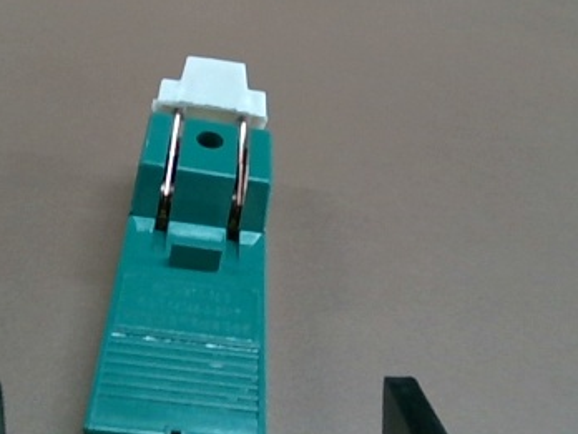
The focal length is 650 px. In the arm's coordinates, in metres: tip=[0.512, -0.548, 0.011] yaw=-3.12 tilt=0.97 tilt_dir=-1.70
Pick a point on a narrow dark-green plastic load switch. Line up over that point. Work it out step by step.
Narrow dark-green plastic load switch: pixel (175, 421)
Going straight down, the gripper lands at: (197, 394)
Error right in the picture ≈ -0.006 m
Error up in the picture ≈ -0.014 m
Picture right, in the arm's axes = (cos(yaw), sin(yaw)) = (cos(-3.12), sin(-3.12)) = (-1.000, -0.022)
Picture up, in the arm's axes = (-sin(yaw), cos(yaw)) = (0.022, -1.000)
Move = error right × picture right + error up × picture up = -0.006 × (-1.000, -0.022) + (-0.014) × (0.022, -1.000) = (0.006, 0.014) m
Goal = tip + move = (0.512, -0.548) + (0.006, 0.014) = (0.518, -0.534) m
Length of the move = √(0.006² + 0.014²) = 0.015 m
Already lined up (within 0.02 m)? 0.015 < 0.02, so yes
